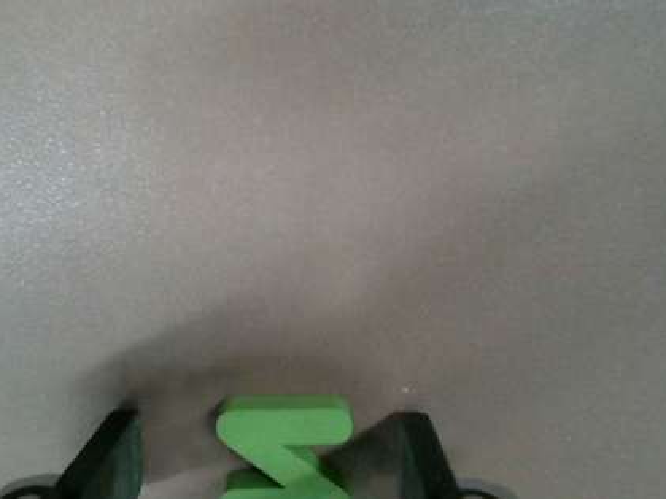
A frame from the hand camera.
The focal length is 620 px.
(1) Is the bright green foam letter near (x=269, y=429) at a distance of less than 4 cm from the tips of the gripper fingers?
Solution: yes
